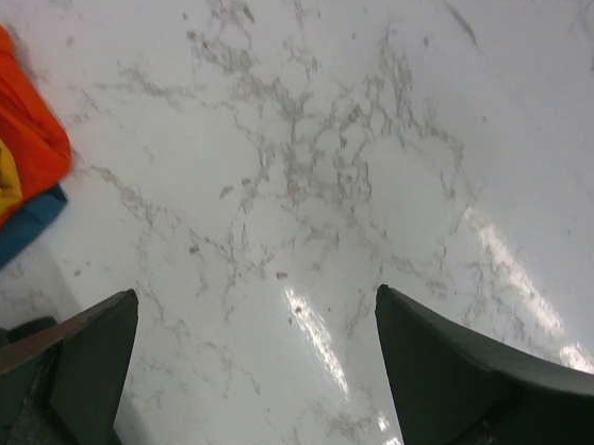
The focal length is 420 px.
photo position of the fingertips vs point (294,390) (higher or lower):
higher
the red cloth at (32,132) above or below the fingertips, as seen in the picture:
above
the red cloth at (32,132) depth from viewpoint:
39.0cm
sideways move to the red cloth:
left by 21.2cm
